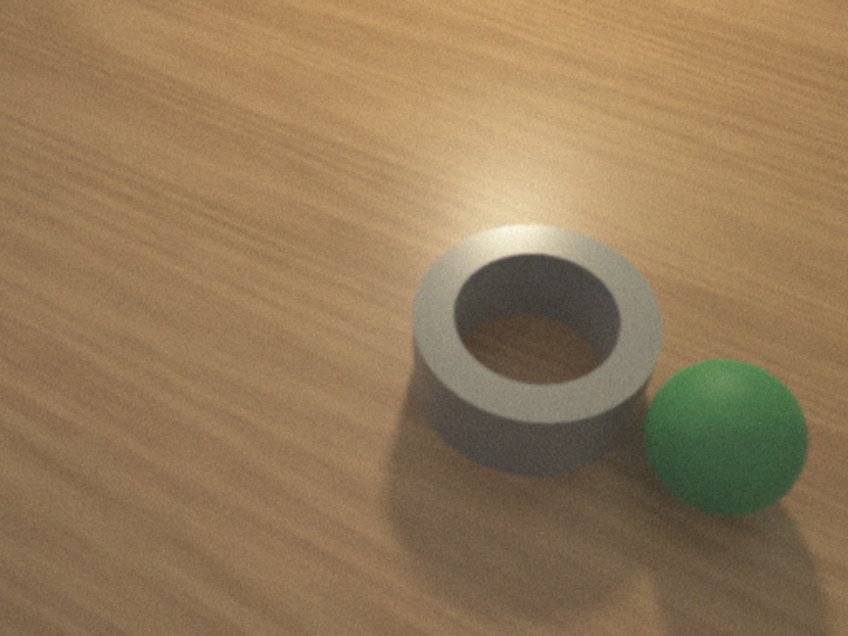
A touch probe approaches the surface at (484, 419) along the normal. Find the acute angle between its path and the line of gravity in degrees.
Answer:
89
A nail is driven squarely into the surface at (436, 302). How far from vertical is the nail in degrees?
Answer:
0
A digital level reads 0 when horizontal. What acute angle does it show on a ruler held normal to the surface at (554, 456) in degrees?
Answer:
0
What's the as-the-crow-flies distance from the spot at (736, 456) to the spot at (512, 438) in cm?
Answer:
9.1
